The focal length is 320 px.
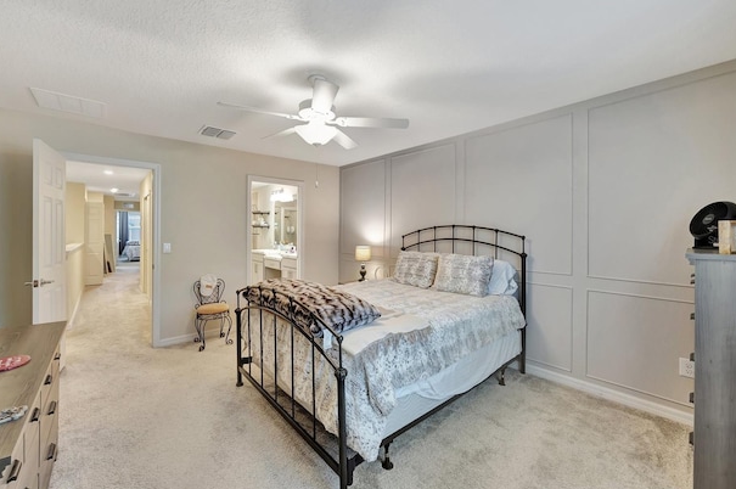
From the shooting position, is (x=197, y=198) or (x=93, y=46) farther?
(x=197, y=198)

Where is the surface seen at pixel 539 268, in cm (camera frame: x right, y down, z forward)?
(169, 23, 324)

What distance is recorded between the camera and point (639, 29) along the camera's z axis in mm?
1843

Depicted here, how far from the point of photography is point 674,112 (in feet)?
8.16

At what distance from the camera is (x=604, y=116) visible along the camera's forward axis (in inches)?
110

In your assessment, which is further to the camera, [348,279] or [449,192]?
[348,279]

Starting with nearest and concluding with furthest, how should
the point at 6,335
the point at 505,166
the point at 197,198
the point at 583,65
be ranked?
the point at 6,335 < the point at 583,65 < the point at 505,166 < the point at 197,198

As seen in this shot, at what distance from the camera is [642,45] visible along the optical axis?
200cm

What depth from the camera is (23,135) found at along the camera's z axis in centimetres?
305

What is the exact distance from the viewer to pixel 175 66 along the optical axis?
2.20 meters

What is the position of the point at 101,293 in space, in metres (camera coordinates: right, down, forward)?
(-5.74, 1.06, 6.89)

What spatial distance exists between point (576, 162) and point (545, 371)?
2004mm

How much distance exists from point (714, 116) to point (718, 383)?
1.92 m

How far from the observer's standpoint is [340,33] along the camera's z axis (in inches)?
72.4

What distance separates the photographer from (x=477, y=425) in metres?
2.42

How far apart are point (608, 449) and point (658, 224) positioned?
1691 millimetres

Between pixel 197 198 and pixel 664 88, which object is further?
pixel 197 198

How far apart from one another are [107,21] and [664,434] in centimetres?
438

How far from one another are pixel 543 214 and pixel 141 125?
14.0ft

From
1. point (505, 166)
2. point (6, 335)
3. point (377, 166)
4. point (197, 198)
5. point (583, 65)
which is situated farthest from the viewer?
point (377, 166)

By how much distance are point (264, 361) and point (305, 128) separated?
1.88m

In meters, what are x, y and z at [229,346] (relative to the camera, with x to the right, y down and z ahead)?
(-1.69, 1.23, 3.93)

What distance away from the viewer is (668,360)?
254 cm
